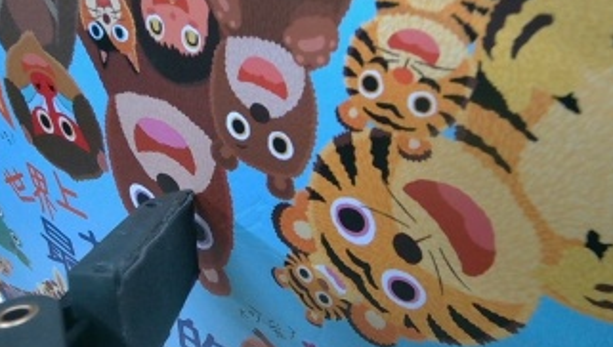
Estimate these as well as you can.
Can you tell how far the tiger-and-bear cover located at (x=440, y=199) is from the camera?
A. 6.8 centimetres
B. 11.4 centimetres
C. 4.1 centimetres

A.

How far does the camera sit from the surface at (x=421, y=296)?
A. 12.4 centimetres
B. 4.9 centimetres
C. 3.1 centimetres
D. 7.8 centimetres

D.

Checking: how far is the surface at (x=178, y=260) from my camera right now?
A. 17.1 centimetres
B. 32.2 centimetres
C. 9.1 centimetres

C.

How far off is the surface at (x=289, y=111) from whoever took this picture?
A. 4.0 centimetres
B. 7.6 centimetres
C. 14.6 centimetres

B.

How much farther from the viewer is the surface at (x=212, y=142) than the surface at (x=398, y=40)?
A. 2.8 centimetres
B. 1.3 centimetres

A.

